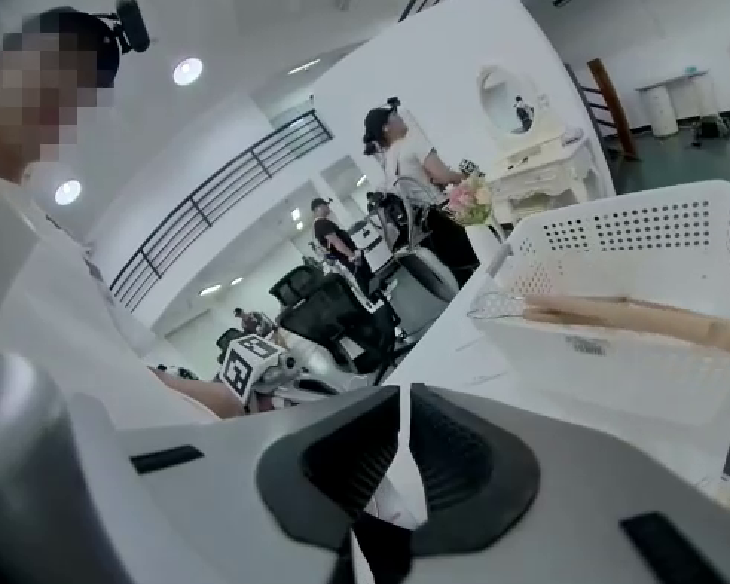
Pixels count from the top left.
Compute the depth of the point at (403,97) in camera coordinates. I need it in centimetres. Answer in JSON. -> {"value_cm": 204}
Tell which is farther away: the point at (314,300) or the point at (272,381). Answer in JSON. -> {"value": "point at (314,300)"}
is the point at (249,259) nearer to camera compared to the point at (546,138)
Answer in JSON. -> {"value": false}
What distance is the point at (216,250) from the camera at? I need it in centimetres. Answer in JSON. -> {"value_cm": 428}
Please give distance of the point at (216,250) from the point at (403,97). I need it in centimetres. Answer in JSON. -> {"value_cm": 434}
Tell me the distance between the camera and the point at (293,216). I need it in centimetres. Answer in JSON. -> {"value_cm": 482}
